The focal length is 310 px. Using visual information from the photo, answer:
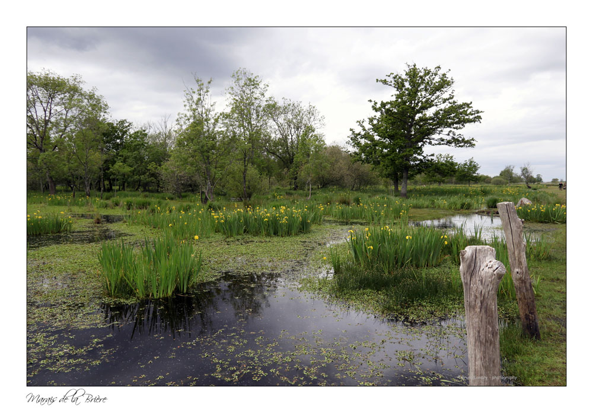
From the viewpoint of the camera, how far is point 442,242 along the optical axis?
5.48m

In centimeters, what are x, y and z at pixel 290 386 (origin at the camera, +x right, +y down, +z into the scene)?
(-4, 139, 239)

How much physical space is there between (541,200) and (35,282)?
59.4 feet

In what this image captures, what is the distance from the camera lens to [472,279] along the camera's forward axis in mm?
2223

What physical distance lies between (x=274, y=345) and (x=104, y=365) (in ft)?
4.74

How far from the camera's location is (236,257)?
6.16 meters

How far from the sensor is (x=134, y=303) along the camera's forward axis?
3896mm

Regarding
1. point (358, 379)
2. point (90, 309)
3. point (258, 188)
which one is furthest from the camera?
point (258, 188)

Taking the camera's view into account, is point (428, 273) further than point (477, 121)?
No

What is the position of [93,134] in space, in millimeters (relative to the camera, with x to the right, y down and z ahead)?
(-11136, -3967, 17047)

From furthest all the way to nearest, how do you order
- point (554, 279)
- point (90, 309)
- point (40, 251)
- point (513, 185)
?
point (513, 185)
point (40, 251)
point (554, 279)
point (90, 309)

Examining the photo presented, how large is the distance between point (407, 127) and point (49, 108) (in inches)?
829

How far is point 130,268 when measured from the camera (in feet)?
13.3

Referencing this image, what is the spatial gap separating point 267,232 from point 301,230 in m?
1.12

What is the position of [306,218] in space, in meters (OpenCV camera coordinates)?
(0.30, 0.36, 8.88)

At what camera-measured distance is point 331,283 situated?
471 centimetres

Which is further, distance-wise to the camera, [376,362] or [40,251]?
[40,251]

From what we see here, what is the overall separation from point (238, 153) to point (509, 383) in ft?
46.4

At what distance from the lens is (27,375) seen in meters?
2.56

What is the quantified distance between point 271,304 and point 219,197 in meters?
14.3

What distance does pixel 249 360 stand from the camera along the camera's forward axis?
8.84 feet

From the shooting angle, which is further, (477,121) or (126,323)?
(477,121)

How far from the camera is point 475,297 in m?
2.20
